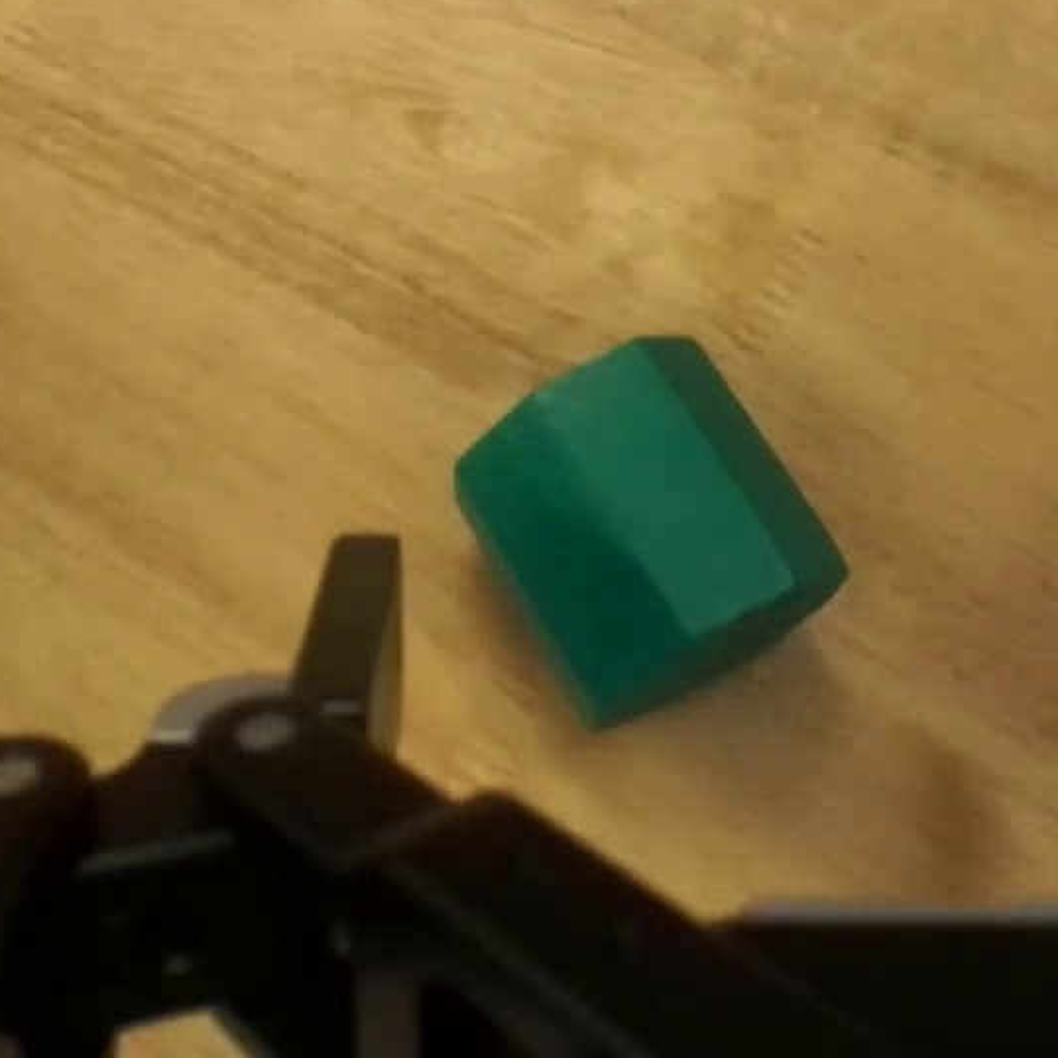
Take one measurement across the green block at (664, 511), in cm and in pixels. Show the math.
Real size ≈ 3.7 cm
Edges: (515, 601), (770, 448)
Size in the image = √((770 − 515)² + (601 − 448)²) = 297 px
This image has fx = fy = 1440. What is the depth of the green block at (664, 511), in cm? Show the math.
Distance from the camera = focal length × real size / size in the image = 1440 × 3.7 / 297 = 17.9 cm
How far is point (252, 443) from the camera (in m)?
0.215
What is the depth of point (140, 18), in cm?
24.3
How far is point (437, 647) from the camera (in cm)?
20.3
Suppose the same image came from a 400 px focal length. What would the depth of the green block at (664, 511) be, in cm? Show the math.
Distance from the camera = focal length × real size / size in the image = 400 × 3.7 / 297 = 5.0 cm
